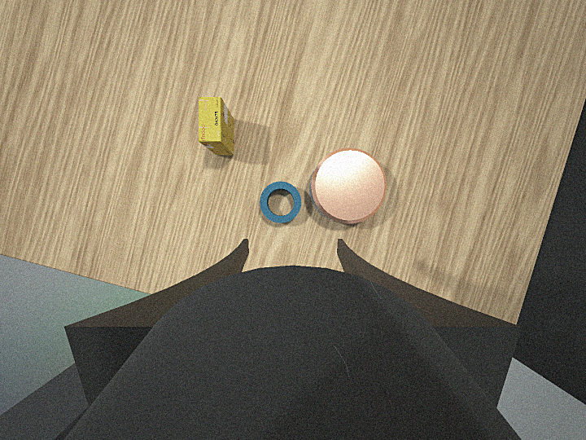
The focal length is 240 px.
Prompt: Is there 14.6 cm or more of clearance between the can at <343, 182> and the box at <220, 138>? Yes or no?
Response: no

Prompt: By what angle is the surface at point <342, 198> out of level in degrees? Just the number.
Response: 0

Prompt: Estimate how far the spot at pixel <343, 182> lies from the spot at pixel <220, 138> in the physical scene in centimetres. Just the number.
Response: 13.6

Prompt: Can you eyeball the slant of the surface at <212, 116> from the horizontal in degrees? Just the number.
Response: 0

